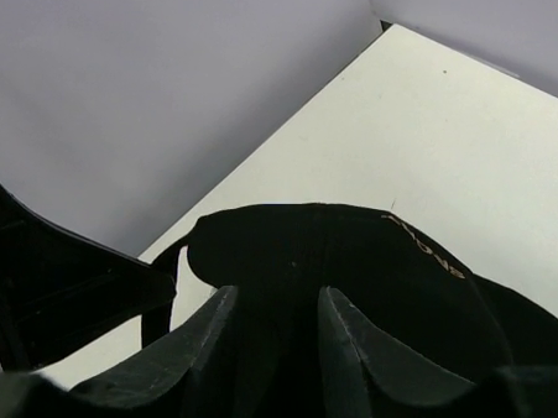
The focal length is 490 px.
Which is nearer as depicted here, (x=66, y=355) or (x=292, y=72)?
(x=66, y=355)

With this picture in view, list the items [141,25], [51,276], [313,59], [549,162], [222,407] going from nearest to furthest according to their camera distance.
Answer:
1. [222,407]
2. [51,276]
3. [549,162]
4. [141,25]
5. [313,59]

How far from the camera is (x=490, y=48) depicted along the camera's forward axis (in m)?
0.53

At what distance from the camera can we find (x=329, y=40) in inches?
25.31

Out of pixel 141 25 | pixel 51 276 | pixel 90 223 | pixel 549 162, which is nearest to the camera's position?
pixel 51 276

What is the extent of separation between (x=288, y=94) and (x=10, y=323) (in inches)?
20.28

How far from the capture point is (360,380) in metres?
0.07

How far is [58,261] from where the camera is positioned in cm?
20.6

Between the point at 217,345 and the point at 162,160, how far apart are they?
52.3 cm

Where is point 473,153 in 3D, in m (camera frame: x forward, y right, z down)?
(0.488, 0.194, -0.055)

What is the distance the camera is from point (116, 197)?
596mm

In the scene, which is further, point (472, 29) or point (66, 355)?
point (472, 29)

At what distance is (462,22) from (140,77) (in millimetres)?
352

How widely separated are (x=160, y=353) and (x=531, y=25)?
19.11 inches

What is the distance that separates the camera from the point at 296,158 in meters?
0.58

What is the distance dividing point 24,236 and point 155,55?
37.2 centimetres

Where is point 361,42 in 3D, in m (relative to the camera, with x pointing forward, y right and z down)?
(0.675, 0.114, -0.228)

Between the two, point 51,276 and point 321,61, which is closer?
point 51,276

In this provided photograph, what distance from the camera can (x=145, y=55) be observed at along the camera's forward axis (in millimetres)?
515

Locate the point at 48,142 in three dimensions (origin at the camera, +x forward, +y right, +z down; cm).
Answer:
(51.0, -24.1, -6.9)

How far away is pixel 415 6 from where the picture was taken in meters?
0.58

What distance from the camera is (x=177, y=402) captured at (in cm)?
7.0

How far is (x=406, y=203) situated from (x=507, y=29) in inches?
7.74
